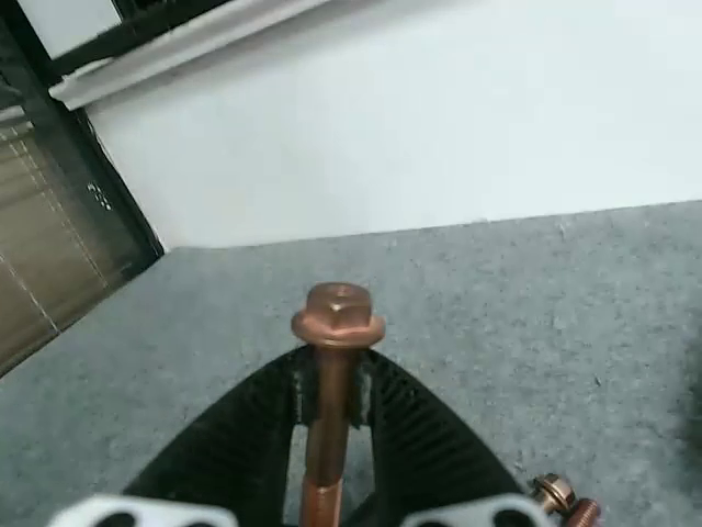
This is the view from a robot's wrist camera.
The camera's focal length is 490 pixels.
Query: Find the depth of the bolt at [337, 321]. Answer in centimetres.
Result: 10.3 centimetres
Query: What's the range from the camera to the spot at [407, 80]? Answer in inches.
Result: 18.2 inches
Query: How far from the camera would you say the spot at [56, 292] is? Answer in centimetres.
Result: 70.4 centimetres
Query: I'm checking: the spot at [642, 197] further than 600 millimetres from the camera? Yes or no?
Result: No
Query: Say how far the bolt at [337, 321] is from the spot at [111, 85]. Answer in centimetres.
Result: 63.2 centimetres
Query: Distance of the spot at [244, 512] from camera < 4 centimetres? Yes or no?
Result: No
